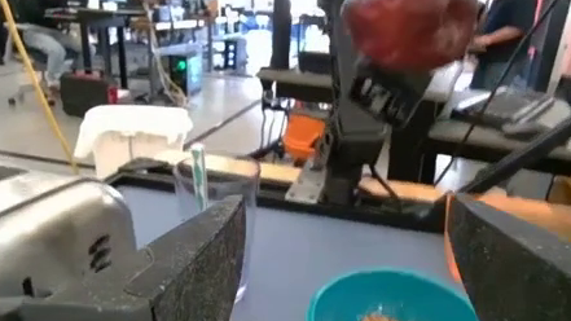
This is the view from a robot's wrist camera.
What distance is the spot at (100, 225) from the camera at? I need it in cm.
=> 29.2
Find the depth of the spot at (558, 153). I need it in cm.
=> 80.8
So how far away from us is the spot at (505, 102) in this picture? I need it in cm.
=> 107.5
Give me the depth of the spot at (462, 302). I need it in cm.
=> 36.9
